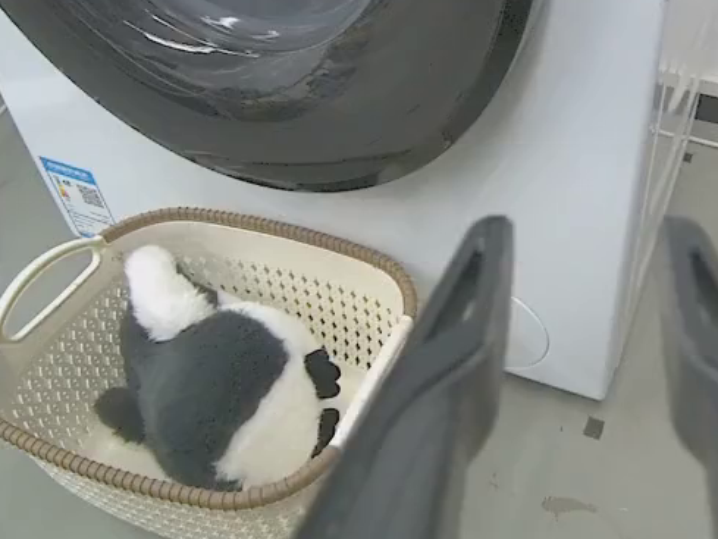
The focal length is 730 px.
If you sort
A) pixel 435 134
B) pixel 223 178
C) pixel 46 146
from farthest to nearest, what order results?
pixel 46 146 → pixel 223 178 → pixel 435 134

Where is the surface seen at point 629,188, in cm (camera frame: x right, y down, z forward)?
(17.7, -5.3, 45.8)

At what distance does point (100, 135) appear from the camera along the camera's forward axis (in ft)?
2.415

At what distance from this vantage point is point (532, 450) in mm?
653

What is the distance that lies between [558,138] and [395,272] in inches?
8.07

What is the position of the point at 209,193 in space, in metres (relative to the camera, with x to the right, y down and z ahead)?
(-0.131, -0.072, 0.710)

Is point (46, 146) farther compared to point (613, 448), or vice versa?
point (46, 146)

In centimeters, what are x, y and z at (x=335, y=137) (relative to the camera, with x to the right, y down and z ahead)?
(-1.6, -9.1, 50.8)

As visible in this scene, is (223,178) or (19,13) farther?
(223,178)

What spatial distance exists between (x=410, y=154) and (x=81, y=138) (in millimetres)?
401

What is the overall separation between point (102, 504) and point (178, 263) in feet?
0.640

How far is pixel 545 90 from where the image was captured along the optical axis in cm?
44.2

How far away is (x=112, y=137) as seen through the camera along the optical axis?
72.6 centimetres

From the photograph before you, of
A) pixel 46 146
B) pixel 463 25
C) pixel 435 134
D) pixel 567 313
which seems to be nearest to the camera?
pixel 463 25

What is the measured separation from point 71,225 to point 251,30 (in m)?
0.408

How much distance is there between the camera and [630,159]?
440mm

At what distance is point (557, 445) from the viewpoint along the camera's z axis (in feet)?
2.133

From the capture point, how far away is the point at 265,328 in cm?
63.3

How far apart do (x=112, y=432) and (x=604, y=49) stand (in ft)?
1.783

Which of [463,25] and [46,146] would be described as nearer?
[463,25]

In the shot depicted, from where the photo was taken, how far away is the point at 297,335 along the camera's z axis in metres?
0.638

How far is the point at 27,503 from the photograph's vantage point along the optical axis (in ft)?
2.327

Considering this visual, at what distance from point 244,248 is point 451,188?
0.769ft
